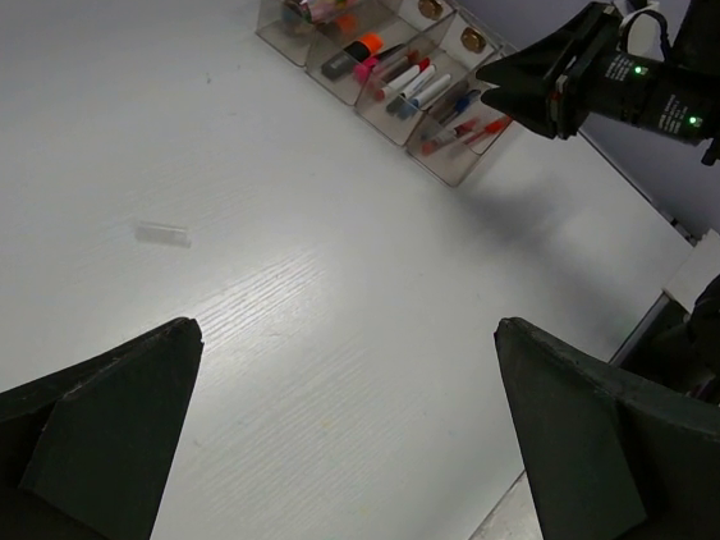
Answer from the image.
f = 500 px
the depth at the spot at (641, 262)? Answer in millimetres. 634 mm
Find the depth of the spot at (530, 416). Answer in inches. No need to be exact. 5 in
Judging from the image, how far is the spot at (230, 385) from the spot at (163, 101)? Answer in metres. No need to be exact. 0.30 m
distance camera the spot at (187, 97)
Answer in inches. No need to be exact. 20 in
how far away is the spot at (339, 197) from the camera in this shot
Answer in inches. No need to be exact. 20 in
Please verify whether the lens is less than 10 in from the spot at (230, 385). no
